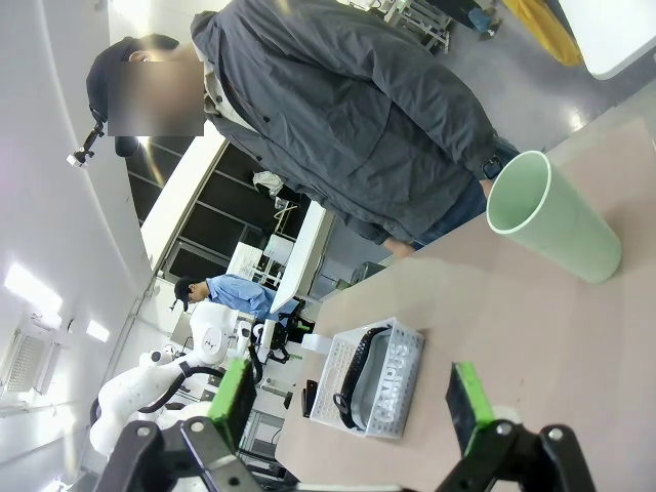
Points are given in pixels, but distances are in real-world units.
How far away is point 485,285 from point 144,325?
5.927 m

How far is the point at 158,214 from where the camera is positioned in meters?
5.172

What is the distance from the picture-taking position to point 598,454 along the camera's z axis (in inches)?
10.19

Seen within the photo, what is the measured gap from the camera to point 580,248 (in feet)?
1.017

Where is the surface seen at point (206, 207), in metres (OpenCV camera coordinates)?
(-1.699, -0.746, 5.323)

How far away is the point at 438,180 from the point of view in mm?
728

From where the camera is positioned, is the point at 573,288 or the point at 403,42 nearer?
the point at 573,288

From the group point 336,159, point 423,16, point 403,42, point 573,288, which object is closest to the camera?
point 573,288

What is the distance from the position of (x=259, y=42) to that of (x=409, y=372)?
669 mm

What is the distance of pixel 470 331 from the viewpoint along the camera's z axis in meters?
0.593

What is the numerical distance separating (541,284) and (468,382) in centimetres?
41.7

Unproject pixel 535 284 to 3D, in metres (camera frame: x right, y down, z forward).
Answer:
(0.300, 0.037, 0.466)

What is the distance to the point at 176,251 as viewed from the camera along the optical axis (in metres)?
5.384

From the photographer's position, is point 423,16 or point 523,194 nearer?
point 523,194

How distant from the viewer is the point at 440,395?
2.016 feet

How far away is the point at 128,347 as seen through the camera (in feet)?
18.045

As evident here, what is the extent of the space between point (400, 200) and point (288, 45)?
38.0cm

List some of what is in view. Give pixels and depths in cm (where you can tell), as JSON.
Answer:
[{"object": "white basket", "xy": [405, 331]}, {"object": "pale green cup", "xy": [554, 214], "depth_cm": 28.8}]
